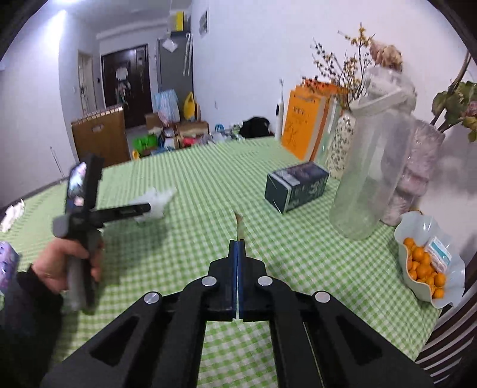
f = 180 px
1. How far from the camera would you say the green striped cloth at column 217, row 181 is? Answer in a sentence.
The green striped cloth at column 217, row 181 sits about 43.0 cm away.
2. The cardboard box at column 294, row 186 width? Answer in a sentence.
That'd be about 7.8 cm.
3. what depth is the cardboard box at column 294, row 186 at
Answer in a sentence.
Its depth is about 31.0 cm.
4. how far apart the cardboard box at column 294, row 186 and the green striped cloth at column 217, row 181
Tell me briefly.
About 19.0 cm.
